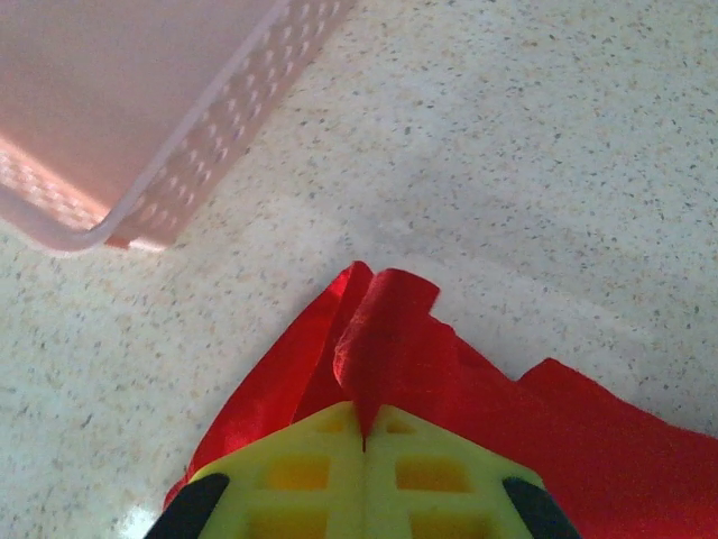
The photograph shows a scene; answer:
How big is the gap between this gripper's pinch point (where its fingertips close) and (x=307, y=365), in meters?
0.143

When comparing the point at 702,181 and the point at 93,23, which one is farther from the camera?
the point at 702,181

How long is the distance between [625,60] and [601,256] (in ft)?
0.428

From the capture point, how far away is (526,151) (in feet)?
0.878

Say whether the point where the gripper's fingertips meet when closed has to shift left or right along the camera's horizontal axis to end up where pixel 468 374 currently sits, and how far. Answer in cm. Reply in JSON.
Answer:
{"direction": "right", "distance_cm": 6.0}

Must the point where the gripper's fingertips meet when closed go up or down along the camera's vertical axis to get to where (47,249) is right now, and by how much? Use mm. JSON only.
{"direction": "up", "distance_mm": 41}

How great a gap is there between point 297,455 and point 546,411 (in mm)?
211

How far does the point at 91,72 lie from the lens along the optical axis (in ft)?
0.799

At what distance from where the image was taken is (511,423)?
237 millimetres

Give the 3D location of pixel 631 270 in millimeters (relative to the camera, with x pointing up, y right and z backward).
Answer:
(-1, 168, -267)

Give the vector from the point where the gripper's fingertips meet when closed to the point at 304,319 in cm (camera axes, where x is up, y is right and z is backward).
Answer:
(0.6, -3.1, -14.9)

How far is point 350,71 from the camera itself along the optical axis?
0.859 feet

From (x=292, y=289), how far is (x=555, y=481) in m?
0.176

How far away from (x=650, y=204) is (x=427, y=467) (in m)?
0.274

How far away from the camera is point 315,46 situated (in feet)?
0.825

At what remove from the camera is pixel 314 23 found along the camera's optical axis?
0.749ft

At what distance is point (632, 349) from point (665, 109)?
0.513ft

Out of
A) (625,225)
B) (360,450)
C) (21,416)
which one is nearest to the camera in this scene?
(360,450)

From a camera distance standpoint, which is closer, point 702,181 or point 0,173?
point 0,173

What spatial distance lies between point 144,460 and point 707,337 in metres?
0.338

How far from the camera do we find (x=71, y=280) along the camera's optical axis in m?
0.237

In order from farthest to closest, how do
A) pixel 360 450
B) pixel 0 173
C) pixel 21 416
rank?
pixel 21 416 → pixel 0 173 → pixel 360 450

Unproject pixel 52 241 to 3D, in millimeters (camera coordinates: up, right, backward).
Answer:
(10, -112, -157)

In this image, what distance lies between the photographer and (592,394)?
9.92 inches

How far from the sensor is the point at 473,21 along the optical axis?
27.2 centimetres

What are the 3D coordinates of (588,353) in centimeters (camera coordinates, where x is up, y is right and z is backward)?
(-5.0, 13.7, -26.0)

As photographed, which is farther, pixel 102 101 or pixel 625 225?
pixel 625 225
